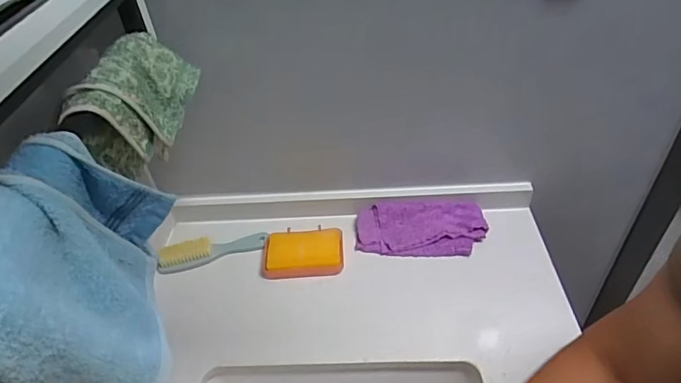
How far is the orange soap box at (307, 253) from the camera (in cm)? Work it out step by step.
Opposite edges: (262, 256), (343, 250)
Physical span across the line of sight ≈ 11.8 cm
Span in pixels = sqrt((343 - 262)^2 + (256 - 250)^2) = 81 px
Focal length ≈ 470 px
Depth = focal length * physical span / span in pixels = 470 * 11.8 / 81 = 68.5 cm
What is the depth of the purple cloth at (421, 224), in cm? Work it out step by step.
Opposite edges: (355, 227), (488, 227)
Physical span across the line of sight ≈ 20.0 cm
Span in pixels = 488 - 355 = 133 px
Depth = focal length * physical span / span in pixels = 470 * 20.0 / 133 = 70.7 cm
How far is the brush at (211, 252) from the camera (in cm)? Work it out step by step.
Opposite edges: (157, 264), (267, 234)
Physical span across the line of sight ≈ 17.3 cm
Span in pixels = sqrt((267 - 157)^2 + (264 - 234)^2) = 114 px
Depth = focal length * physical span / span in pixels = 470 * 17.3 / 114 = 71.3 cm
